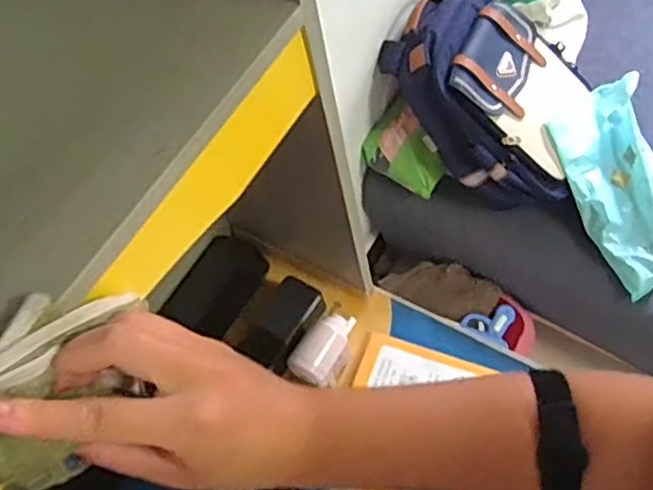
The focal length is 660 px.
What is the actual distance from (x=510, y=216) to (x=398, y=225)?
0.278m

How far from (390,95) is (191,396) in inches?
39.71

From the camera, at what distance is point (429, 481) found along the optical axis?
1.207ft

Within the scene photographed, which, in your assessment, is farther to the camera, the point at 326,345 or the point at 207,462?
the point at 326,345

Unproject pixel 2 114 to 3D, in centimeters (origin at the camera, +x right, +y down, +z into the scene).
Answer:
(-21.2, -8.9, 49.6)

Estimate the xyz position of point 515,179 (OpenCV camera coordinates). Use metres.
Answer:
(0.331, -0.115, 1.111)

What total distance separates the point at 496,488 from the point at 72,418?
219 millimetres

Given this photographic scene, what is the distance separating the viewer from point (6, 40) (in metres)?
0.486

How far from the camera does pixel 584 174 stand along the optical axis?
44.44 inches

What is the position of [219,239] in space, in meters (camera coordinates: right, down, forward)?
(-0.126, -0.008, 0.861)

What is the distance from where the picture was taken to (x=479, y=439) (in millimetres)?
367

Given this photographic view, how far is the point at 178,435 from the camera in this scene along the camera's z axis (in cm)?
33.9

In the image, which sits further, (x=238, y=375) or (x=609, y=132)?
(x=609, y=132)

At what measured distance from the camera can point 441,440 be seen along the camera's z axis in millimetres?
370

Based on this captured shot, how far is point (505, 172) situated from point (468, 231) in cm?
17.1

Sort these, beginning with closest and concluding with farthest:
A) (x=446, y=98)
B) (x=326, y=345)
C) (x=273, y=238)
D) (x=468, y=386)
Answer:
(x=468, y=386) < (x=326, y=345) < (x=273, y=238) < (x=446, y=98)

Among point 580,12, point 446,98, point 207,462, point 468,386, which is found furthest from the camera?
point 580,12

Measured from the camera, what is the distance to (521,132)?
1.096 metres

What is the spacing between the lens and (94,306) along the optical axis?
1.175ft

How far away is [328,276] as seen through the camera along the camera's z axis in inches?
34.03

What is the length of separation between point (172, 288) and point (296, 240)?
15.4 centimetres

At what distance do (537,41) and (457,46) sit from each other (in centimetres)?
21.7

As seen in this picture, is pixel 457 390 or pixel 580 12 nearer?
pixel 457 390
